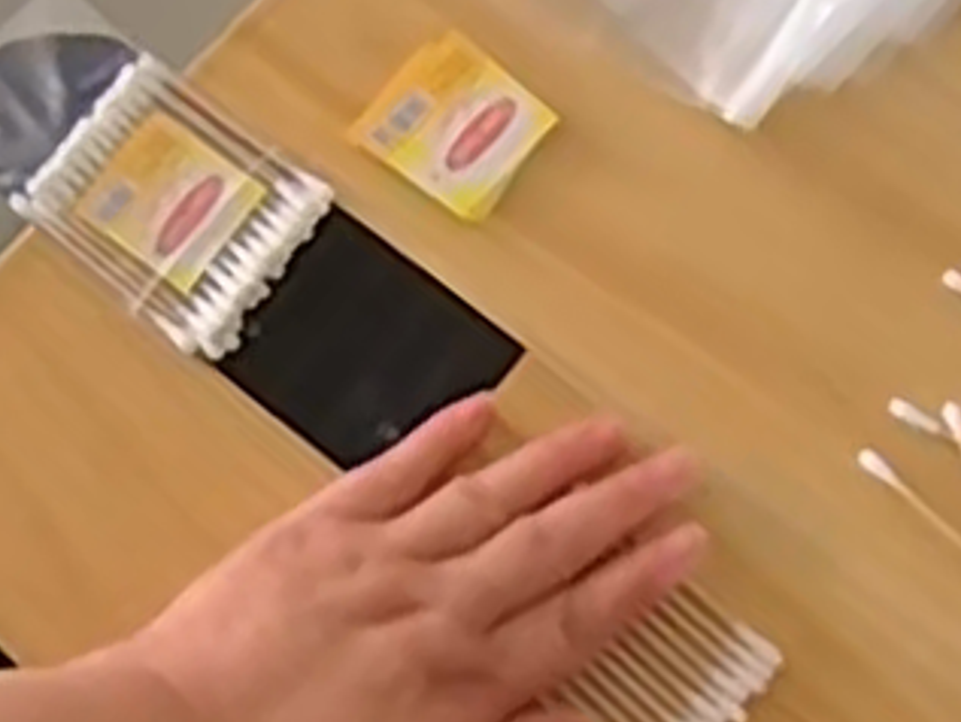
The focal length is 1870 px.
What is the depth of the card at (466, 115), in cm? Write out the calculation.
Opposite edges: (390, 77), (519, 172)
Physical size: about 4.8 cm
Apparent size = sqrt((519 - 390)^2 + (172 - 77)^2) = 160 px
Distance = focal length * physical size / apparent size = 1870 * 4.8 / 160 = 56.1 cm
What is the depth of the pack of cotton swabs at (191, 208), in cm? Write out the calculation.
Opposite edges: (80, 117), (277, 282)
Physical size: about 7.5 cm
Apparent size = sqrt((277 - 80)^2 + (282 - 117)^2) = 257 px
Distance = focal length * physical size / apparent size = 1870 * 7.5 / 257 = 54.6 cm
